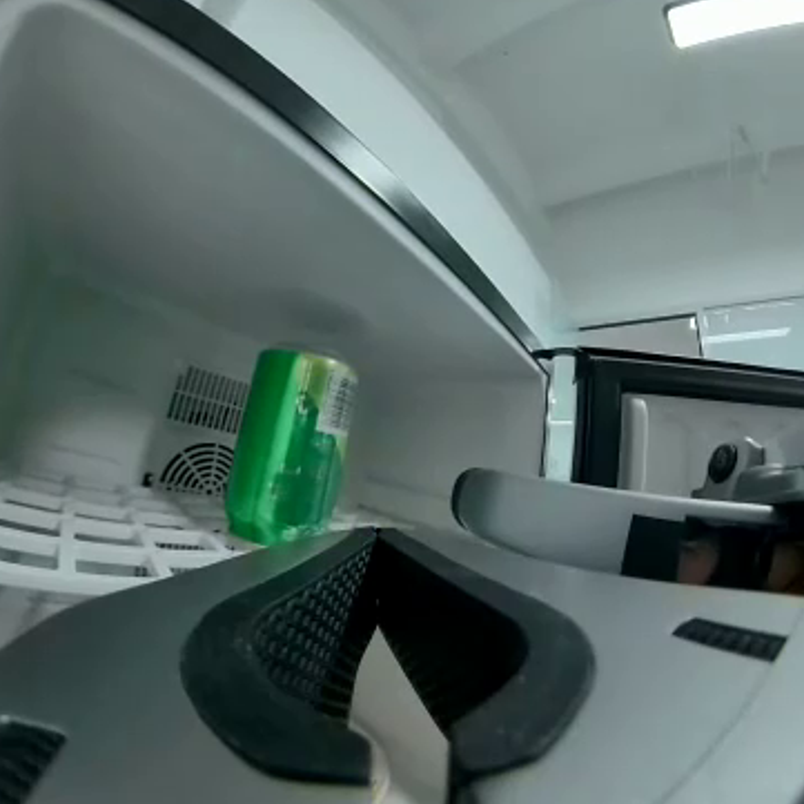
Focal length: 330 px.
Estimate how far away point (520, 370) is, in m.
0.27
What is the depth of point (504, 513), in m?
0.07
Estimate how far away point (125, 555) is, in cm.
10.3
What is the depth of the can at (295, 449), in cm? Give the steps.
Actual size ~ 6.1 cm
Endpoints: (239, 439), (344, 459)
Size in the image = sqrt((344 - 239)**2 + (459 - 439)**2) = 107 px
Distance = focal length * actual size / size in the image = 330 * 6.1 / 107 = 18.8 cm
